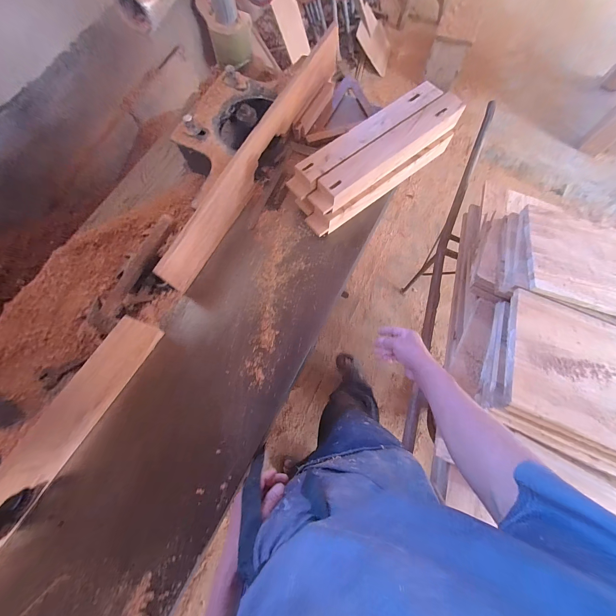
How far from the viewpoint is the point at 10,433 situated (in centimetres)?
47.7

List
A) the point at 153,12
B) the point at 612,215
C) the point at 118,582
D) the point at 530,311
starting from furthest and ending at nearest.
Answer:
the point at 612,215 → the point at 530,311 → the point at 118,582 → the point at 153,12

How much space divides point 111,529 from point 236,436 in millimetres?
304

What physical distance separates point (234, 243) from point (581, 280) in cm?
88.8

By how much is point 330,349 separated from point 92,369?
1063 millimetres

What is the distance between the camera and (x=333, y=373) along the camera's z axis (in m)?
1.402

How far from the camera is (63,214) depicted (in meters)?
1.312

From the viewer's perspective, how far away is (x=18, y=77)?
1090 millimetres

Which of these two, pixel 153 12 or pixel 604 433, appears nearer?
pixel 153 12

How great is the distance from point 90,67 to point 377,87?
67.09 inches

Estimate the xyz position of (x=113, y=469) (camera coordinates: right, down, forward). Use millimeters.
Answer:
(-420, 348, 587)

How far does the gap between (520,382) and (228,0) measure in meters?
1.154

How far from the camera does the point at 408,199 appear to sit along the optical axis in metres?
1.695

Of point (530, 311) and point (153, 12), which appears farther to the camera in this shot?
point (530, 311)

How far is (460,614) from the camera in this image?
0.173 m

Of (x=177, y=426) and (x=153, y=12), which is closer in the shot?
(x=153, y=12)

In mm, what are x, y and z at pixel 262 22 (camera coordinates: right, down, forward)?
(-290, -1811, 1725)

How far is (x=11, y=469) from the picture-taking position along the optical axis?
466 millimetres

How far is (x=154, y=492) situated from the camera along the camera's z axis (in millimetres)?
566

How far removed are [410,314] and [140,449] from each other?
1.332m

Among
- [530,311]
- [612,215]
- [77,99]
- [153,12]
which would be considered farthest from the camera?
[612,215]

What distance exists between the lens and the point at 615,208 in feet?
5.363

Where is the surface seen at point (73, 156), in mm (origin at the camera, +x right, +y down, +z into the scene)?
(-1083, -697, 1253)
